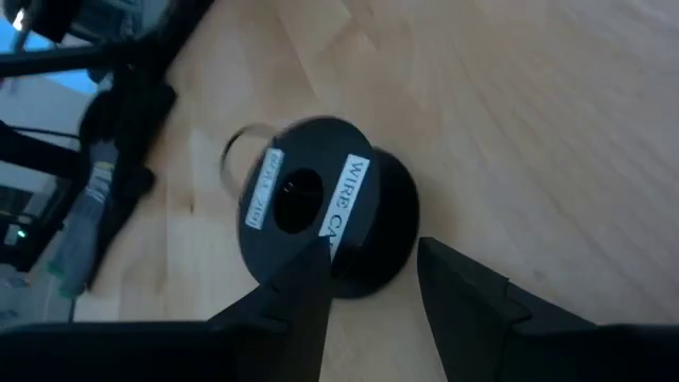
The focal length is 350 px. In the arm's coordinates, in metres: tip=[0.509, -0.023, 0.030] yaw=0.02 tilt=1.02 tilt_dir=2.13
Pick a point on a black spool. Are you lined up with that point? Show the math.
Black spool: at (321, 146)
Where the gripper would land if lowered straight down: (376, 250)
Error right in the picture ~ -0.014 m
Error up in the picture ~ 0.039 m
Picture right, in the arm's axes = (cos(yaw), sin(yaw)) = (cos(0.02), sin(0.02)) = (1.000, 0.020)
Picture up, in the arm's axes = (-sin(yaw), cos(yaw)) = (-0.020, 1.000)
Move = error right * picture right + error up * picture up = -0.014 * (1.000, 0.020) + 0.039 * (-0.020, 1.000) = (-0.015, 0.039) m
Goal = tip + move = (0.509, -0.023) + (-0.015, 0.039) = (0.494, 0.016) m
Distance to move = sqrt((-0.015)**2 + 0.039**2) = 0.042 m
Lined up (within 0.02 m)? 0.042 >= 0.02, so no
